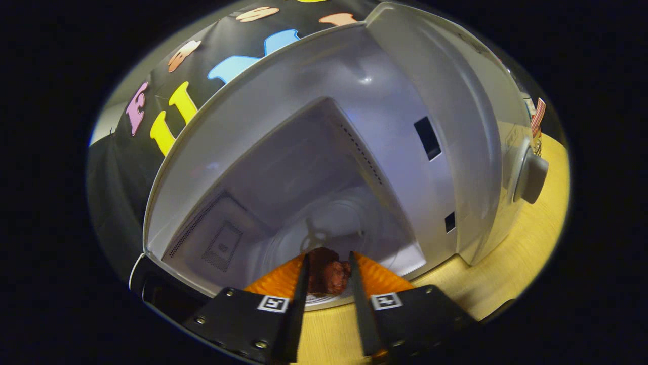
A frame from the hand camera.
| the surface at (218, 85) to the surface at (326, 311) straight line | 675 mm |
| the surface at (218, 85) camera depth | 336 mm |
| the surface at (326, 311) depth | 142 mm |
